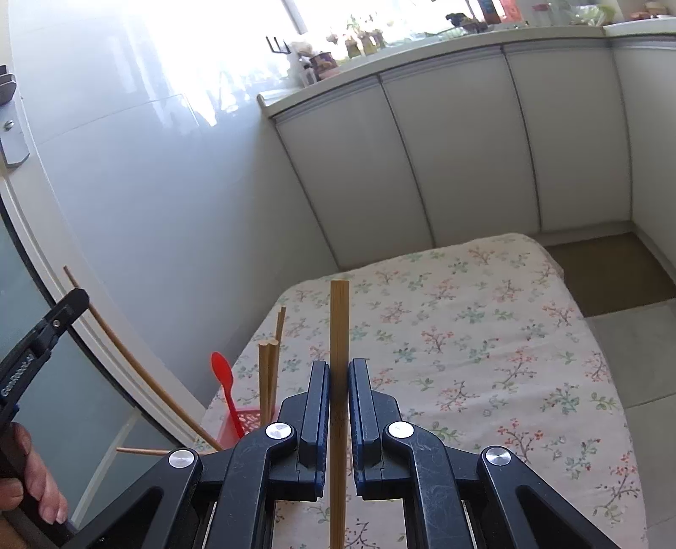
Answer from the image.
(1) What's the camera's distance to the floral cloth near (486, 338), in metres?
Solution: 0.416 metres
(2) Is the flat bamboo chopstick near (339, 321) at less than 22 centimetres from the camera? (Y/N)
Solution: Y
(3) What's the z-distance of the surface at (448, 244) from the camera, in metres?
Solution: 1.059 metres
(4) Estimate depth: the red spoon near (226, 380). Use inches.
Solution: 13.3 inches
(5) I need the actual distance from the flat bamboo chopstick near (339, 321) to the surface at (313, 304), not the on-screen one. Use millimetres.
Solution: 571 millimetres
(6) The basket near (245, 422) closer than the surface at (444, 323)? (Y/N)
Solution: Y
